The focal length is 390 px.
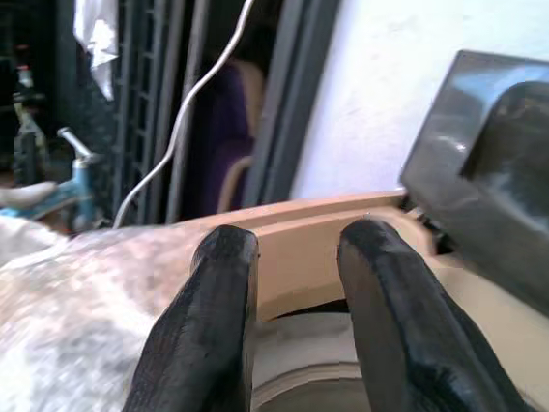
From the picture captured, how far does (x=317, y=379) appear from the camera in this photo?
16.15 inches

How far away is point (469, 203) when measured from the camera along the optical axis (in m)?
0.338

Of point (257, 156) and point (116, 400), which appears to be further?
point (257, 156)

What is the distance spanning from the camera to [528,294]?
0.299 m

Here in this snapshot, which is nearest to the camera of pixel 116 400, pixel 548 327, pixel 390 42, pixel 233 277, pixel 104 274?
pixel 233 277

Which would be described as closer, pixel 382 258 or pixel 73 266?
pixel 382 258

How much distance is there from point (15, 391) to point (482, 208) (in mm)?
336

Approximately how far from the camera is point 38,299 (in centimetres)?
19.5

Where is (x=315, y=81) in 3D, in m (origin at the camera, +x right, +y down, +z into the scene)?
(0.076, -0.230, 0.726)

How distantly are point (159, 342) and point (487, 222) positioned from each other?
0.328 meters

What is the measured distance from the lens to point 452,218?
34.9cm

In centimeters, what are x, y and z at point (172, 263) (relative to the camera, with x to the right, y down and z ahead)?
(-5.8, 3.3, 22.4)

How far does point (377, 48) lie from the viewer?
24.03 inches

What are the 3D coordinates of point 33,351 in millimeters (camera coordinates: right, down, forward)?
(-103, 62, 167)

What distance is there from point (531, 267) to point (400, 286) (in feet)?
0.957

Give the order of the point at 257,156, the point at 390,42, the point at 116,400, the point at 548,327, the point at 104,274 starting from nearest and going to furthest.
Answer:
1. the point at 116,400
2. the point at 104,274
3. the point at 548,327
4. the point at 390,42
5. the point at 257,156

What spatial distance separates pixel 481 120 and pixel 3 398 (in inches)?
14.63

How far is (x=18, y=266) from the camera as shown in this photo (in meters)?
0.223

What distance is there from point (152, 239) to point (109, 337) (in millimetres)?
86

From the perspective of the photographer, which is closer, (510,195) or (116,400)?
(116,400)

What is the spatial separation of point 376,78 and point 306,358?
1.436 ft

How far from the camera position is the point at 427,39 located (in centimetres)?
53.8

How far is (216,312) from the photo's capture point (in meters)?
0.064
